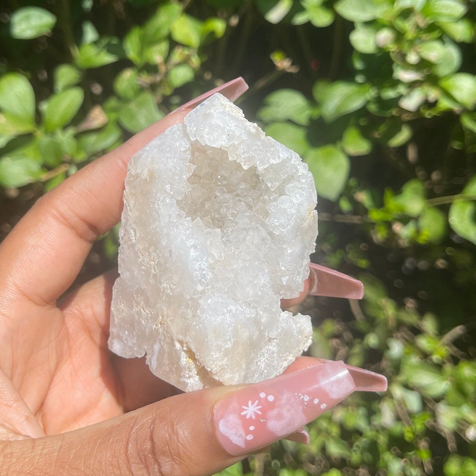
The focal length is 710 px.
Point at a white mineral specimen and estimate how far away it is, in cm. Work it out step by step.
Location: (213, 251)
Edges: (199, 388), (225, 98)
Apparent size = sqrt((225 - 199)^2 + (388 - 98)^2) = 291 px
Actual size: about 7.4 cm
Depth = focal length * actual size / apparent size = 710 * 7.4 / 291 = 18.1 cm
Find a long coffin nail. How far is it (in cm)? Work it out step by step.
Location: (279, 406)
Edges: (218, 434), (349, 373)
Apparent size = sqrt((349 - 218)^2 + (434 - 373)^2) = 145 px
Actual size: about 3.2 cm
Depth = focal length * actual size / apparent size = 710 * 3.2 / 145 = 15.7 cm
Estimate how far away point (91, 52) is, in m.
0.211
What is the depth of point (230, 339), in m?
0.172
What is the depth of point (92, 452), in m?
0.157
